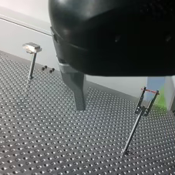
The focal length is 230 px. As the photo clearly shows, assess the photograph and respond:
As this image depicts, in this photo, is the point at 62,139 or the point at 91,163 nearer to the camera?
the point at 91,163

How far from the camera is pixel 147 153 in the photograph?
0.57 meters

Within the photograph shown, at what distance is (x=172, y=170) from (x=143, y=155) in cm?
7.7

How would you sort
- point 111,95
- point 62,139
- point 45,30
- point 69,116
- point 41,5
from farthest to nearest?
1. point 41,5
2. point 45,30
3. point 111,95
4. point 69,116
5. point 62,139

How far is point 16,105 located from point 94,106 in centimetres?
23.2

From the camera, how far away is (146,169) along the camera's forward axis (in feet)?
1.65

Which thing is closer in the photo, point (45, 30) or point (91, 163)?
point (91, 163)

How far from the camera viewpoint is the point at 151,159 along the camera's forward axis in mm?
546

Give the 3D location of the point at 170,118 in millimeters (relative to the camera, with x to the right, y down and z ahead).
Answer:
(299, 111, 818)

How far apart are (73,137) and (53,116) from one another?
0.09 m

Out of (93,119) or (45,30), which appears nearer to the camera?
(93,119)

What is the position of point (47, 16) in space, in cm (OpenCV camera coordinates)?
(-26.1, -46.5, 159.4)

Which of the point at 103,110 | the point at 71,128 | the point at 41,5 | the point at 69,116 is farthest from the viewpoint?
the point at 41,5

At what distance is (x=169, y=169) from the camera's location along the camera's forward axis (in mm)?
529

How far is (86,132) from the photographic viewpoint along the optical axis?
0.58 m

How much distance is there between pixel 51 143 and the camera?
19.78 inches

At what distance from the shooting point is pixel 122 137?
1.972ft

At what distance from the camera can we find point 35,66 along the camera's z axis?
2.954 ft

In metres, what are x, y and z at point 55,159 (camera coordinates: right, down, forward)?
(-0.063, 0.139, 0.458)

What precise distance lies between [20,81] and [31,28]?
72.5 centimetres

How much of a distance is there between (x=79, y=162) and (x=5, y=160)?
13.6 cm

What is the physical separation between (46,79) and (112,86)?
0.64 m

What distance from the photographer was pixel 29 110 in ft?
1.97
